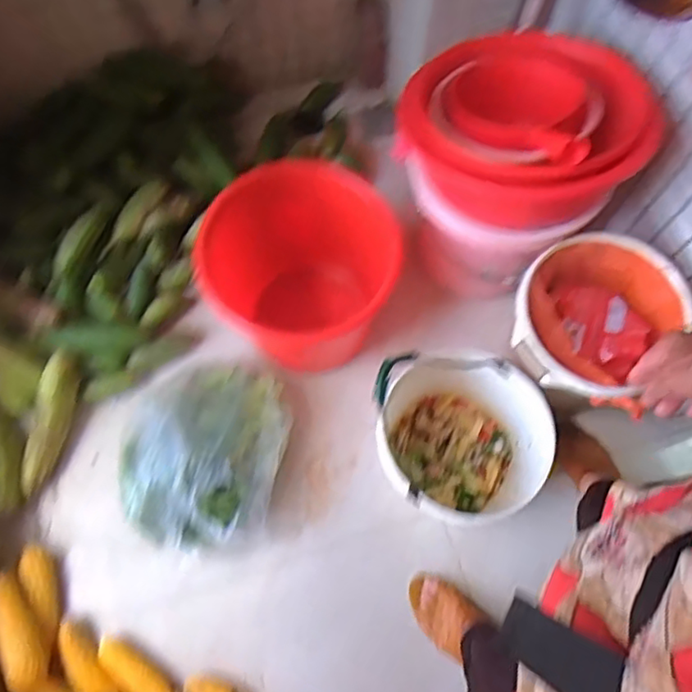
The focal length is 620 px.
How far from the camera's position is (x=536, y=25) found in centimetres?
115.7

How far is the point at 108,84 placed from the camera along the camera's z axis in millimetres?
1224

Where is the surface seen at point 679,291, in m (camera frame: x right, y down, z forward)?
(0.541, -0.088, 1.004)

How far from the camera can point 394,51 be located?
50.49 inches

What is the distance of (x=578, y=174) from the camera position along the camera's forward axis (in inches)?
33.68

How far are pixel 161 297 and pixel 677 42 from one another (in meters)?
1.025

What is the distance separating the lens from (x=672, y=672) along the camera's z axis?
205 millimetres

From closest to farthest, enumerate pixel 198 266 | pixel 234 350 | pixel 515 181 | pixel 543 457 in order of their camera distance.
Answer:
pixel 515 181, pixel 543 457, pixel 198 266, pixel 234 350

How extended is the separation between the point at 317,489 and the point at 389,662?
0.335 metres

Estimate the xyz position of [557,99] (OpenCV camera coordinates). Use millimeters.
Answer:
(343, -400, 1005)

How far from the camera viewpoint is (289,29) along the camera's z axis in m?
1.316

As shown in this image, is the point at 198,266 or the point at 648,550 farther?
the point at 198,266

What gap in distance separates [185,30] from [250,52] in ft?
0.493

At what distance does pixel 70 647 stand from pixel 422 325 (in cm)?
87.6

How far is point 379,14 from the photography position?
1.350 meters

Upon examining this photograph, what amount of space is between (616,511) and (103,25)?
1214mm

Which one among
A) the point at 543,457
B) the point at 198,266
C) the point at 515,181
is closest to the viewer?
the point at 515,181

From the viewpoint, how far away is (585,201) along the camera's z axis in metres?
0.883

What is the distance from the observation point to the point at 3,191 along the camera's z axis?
1.234m

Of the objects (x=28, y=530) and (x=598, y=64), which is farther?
(x=28, y=530)

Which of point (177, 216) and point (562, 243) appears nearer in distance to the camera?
point (562, 243)

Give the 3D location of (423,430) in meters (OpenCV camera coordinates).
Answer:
(0.143, 0.155, 1.142)

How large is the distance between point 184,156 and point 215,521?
2.475ft
